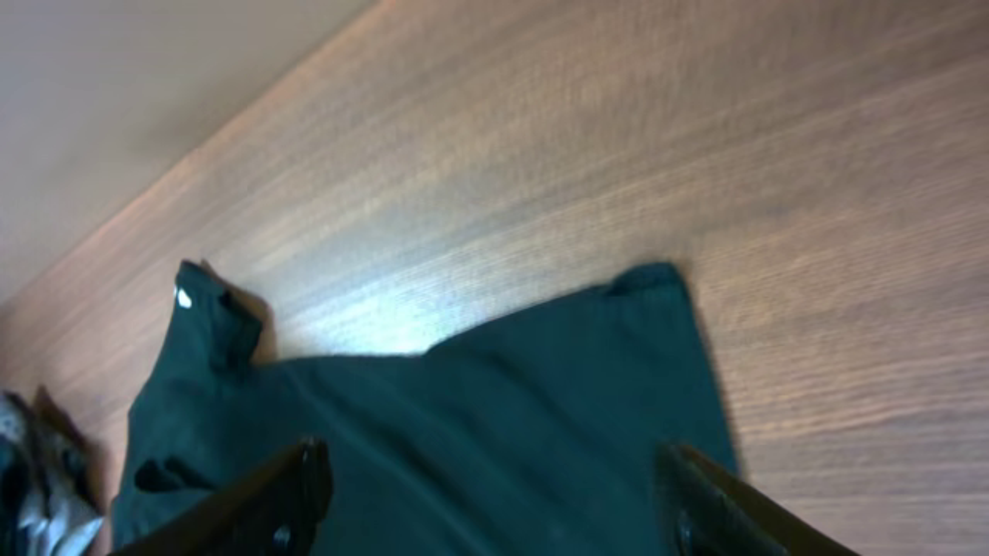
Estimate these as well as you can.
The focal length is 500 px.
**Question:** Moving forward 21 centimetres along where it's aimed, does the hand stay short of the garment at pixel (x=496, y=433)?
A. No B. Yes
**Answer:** A

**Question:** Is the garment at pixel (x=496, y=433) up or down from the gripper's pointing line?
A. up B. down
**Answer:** B

